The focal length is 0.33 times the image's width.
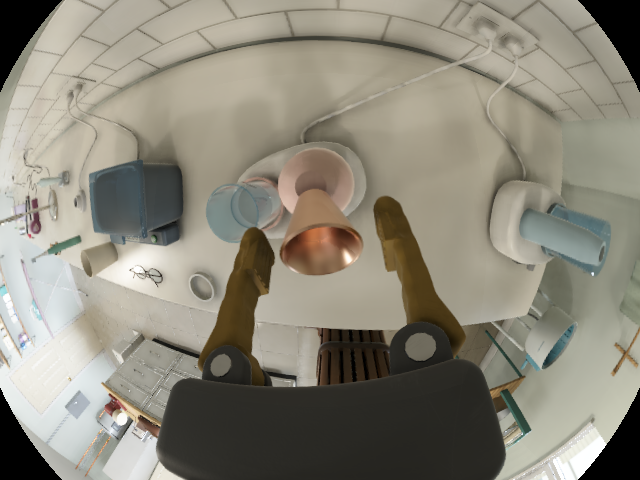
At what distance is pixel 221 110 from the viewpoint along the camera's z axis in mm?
289

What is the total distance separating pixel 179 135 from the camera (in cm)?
30.2

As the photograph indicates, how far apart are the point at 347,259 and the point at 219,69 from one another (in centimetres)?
39.8

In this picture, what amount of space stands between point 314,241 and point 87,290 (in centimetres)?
362.4

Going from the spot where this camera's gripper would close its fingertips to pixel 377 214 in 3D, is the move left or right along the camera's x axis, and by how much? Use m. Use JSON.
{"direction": "right", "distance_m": 0.032}

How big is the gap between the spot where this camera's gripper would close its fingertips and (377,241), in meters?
0.223

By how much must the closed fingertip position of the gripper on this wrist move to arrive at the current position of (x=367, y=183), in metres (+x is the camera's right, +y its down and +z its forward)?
(0.073, -0.082, 0.178)

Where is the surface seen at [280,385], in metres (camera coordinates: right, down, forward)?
(-0.306, 1.128, 1.360)

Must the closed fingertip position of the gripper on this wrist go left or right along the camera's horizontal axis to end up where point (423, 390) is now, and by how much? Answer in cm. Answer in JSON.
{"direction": "right", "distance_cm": 2.0}

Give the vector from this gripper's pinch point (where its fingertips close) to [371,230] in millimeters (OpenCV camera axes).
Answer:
(82, -10, 198)

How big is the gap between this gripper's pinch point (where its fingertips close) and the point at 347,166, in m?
0.094

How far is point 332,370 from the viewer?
0.542 metres

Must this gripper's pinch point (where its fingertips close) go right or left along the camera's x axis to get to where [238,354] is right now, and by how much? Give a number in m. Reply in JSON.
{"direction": "left", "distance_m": 0.028}

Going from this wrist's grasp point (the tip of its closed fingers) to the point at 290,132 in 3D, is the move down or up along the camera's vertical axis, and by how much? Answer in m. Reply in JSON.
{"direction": "up", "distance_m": 0.161}

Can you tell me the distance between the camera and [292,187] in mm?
160

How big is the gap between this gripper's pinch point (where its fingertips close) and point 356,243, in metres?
0.026

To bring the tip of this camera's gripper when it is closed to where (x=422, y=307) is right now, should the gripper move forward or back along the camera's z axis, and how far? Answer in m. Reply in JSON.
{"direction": "back", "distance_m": 0.074}

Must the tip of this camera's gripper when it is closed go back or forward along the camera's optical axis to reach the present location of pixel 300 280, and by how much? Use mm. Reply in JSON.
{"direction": "forward", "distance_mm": 231}

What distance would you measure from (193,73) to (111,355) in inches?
178.18

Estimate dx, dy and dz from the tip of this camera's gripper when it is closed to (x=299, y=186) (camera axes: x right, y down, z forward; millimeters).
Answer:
(-16, -35, 22)
